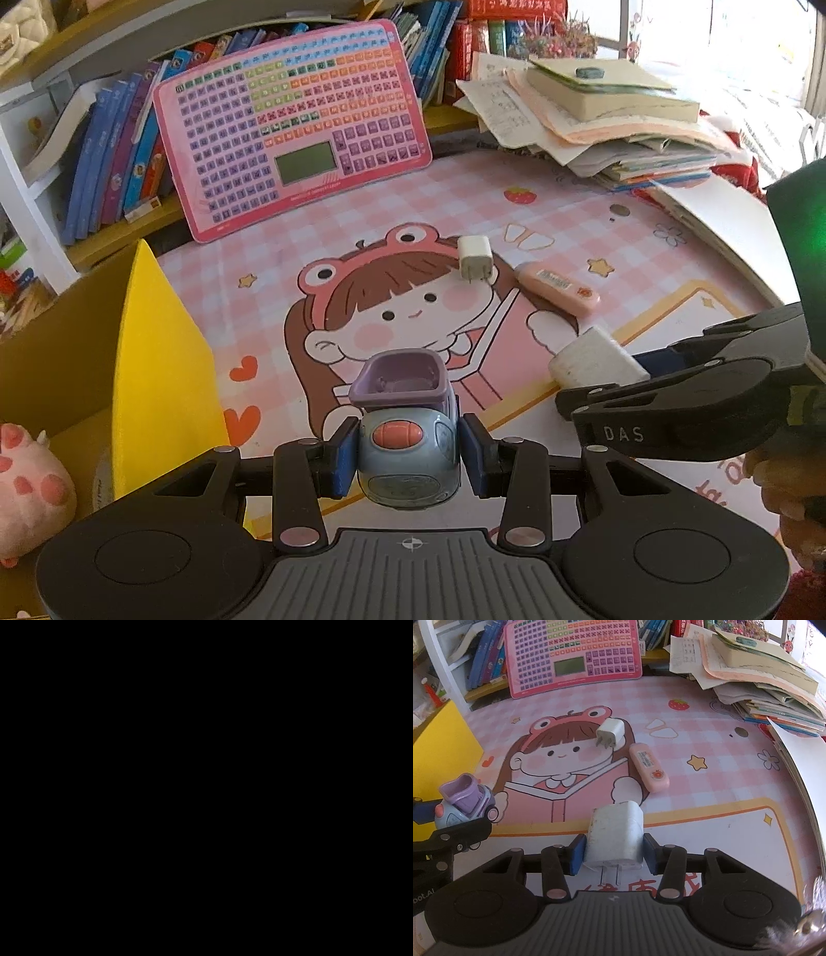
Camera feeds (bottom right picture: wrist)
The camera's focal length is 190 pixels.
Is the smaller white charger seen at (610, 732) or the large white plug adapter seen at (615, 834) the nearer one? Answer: The large white plug adapter
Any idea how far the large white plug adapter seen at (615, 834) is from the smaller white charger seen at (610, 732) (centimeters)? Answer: 14cm
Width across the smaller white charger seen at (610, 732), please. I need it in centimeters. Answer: 4cm
